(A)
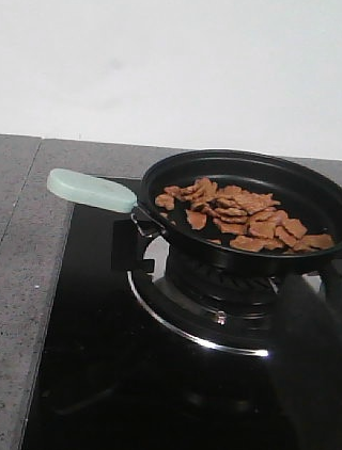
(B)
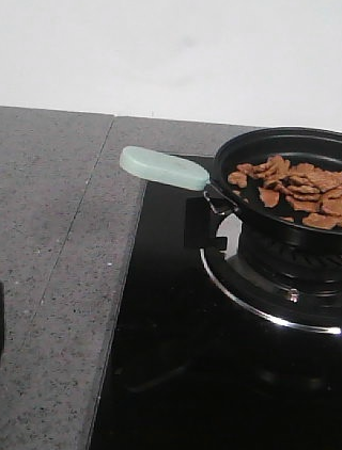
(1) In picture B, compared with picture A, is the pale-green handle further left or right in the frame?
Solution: Right.
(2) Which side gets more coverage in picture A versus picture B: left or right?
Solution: Right.
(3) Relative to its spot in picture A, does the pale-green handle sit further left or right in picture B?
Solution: Right.
